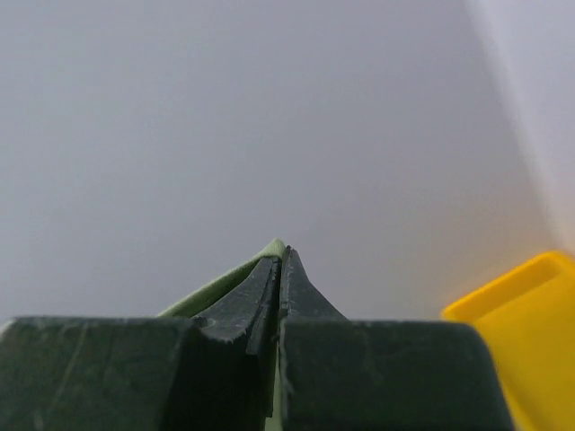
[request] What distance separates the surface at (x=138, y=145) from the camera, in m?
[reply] Estimated at 0.522 m.
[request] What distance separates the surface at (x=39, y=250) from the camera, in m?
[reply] Estimated at 0.579 m.
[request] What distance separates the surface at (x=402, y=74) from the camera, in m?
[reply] Estimated at 0.522 m.
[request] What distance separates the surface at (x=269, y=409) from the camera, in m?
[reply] Estimated at 0.080 m.
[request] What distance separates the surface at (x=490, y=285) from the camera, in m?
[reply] Estimated at 0.709 m.
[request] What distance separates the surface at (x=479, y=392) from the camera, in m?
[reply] Estimated at 0.030 m.
